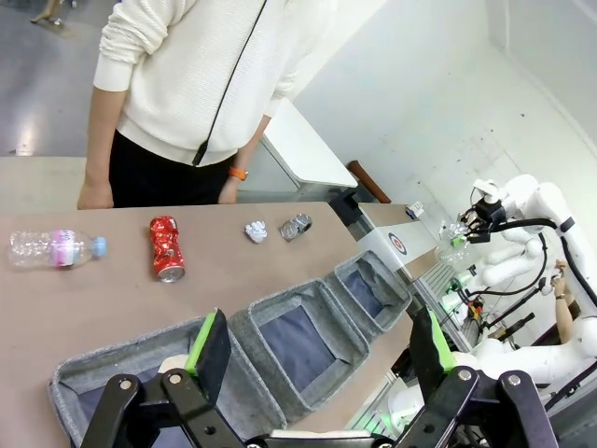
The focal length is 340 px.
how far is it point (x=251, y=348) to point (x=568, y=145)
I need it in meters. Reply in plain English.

About 3.52 metres.

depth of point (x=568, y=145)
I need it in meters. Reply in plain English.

It's about 2.52 metres away.

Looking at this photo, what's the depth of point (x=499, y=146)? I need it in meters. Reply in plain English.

Approximately 2.94 metres.

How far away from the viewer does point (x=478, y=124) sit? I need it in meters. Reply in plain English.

Looks like 3.03 metres.

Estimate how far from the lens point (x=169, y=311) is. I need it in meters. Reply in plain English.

That's 0.54 metres.

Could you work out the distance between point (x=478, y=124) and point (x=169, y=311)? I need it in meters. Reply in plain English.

Approximately 3.45 metres.

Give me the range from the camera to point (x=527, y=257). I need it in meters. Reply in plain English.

Point (x=527, y=257) sits about 1.77 metres away.

